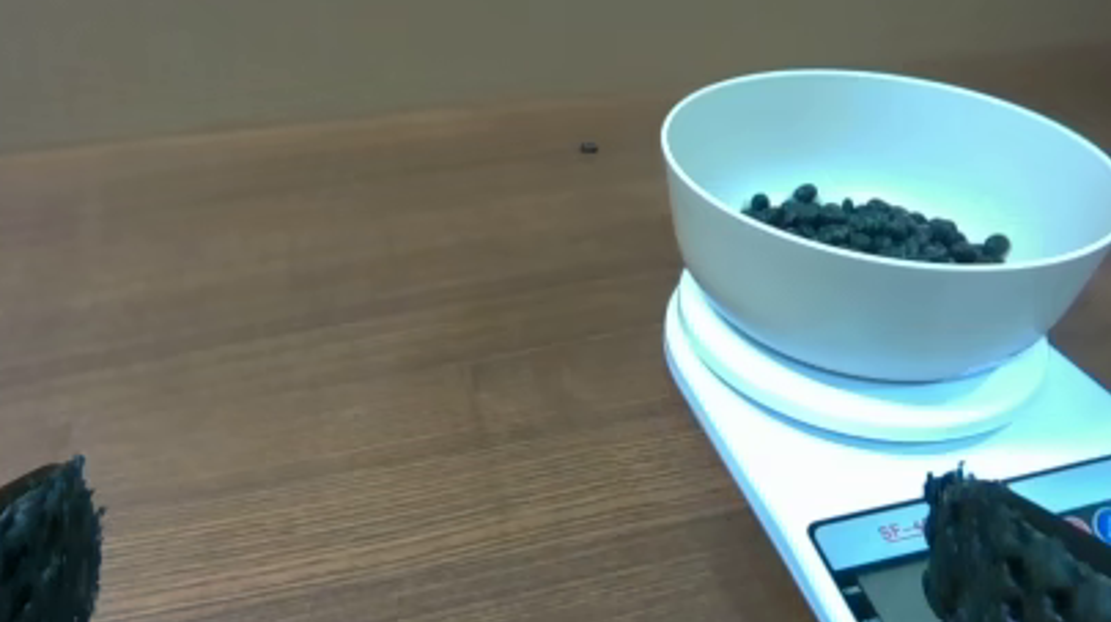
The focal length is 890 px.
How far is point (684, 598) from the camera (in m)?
0.28
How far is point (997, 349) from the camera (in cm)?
28.7
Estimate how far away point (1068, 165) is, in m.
0.34
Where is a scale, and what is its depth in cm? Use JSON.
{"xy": [832, 439], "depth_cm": 30.9}
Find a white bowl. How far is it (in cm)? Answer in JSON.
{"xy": [917, 143], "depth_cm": 39.4}
